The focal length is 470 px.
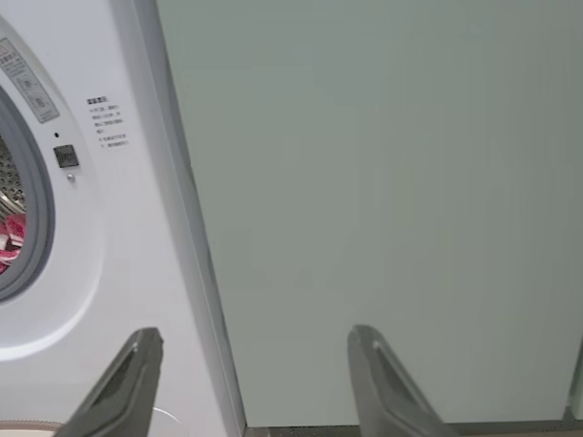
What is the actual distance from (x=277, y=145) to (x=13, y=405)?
551 mm

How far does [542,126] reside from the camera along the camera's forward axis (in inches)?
18.64

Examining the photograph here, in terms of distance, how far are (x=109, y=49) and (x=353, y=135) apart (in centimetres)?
24.2

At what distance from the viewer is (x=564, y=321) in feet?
1.791

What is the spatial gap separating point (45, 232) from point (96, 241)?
68 millimetres

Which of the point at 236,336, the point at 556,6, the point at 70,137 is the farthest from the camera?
the point at 236,336

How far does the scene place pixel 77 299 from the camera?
1.862ft

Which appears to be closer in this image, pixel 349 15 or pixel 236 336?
pixel 349 15

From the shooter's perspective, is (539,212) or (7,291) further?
(7,291)

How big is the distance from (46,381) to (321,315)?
40.4 centimetres

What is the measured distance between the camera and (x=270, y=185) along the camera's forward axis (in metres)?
0.503

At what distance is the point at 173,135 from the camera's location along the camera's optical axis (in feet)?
1.633

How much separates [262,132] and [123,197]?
163 mm

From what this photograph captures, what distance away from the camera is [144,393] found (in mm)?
86

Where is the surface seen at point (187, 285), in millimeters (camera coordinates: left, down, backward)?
(122, 79, -539)

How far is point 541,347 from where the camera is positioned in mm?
561

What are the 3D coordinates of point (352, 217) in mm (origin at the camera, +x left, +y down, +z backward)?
(-65, 0, -512)

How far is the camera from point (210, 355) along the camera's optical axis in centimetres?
58.3

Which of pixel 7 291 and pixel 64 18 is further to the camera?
pixel 7 291

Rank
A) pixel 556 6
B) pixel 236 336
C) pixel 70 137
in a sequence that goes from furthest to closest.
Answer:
pixel 236 336 → pixel 70 137 → pixel 556 6

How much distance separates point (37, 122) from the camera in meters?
0.498

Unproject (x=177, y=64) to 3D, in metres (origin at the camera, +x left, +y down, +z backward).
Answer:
(0.107, -0.143, -0.465)

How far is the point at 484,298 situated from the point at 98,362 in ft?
1.609
